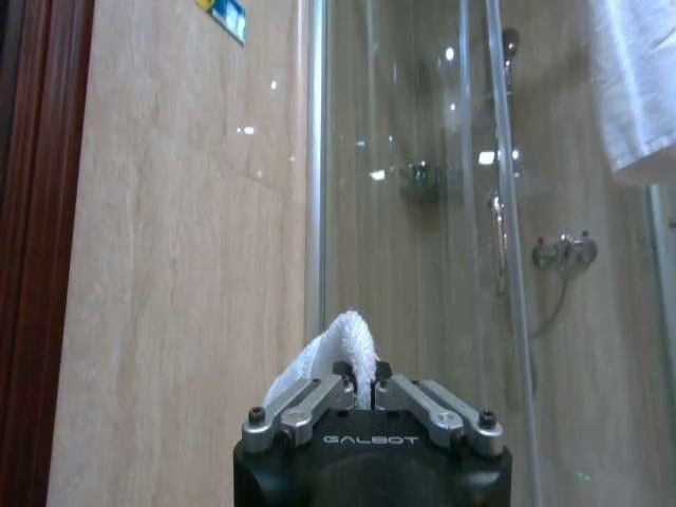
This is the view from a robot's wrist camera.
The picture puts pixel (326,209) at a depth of 84 cm.
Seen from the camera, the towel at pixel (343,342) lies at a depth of 19 cm.
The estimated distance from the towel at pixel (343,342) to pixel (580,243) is 133 cm.
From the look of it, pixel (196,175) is 58 cm from the camera.
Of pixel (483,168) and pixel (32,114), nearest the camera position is pixel (32,114).
